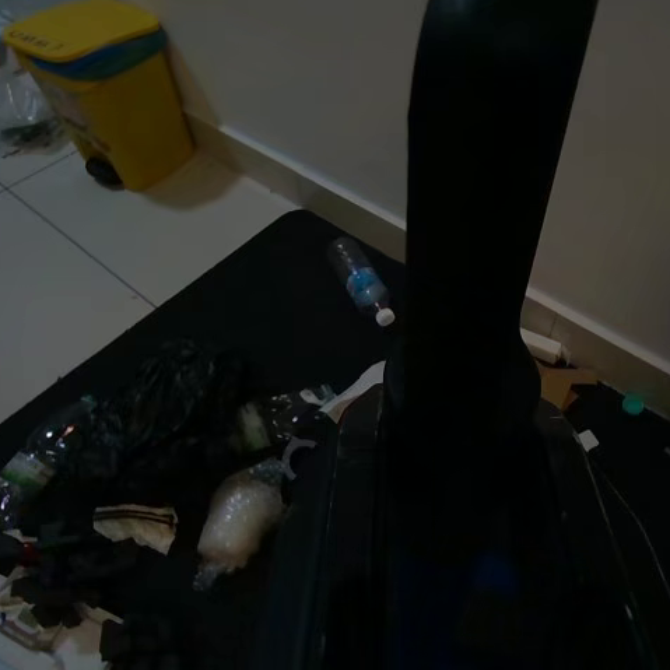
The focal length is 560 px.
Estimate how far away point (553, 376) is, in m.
0.829
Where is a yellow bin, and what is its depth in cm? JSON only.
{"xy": [94, 51], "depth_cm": 93.7}
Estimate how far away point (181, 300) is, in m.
0.965
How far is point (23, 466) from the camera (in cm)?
72.5
